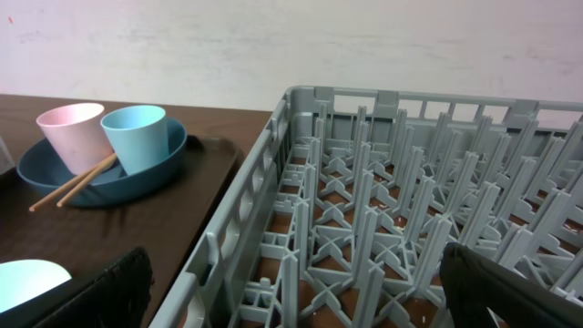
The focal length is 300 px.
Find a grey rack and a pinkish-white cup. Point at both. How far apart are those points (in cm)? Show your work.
Grey rack: pixel (321, 249), depth ≈ 28.8 cm
Pinkish-white cup: pixel (84, 145), depth ≈ 37.3 cm
Offset across the image ≈ 31.0 cm
Depth offset = 37.3 - 28.8 = 8.5 cm
Straight-line distance = √(offset across the image² + depth offset²) = √(31.0² + 8.5²) = 32.1 cm
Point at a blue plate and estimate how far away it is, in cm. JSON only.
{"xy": [116, 187], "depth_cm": 33.6}
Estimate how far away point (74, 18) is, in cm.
58.4
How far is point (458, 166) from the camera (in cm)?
38.8
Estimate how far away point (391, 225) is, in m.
0.323
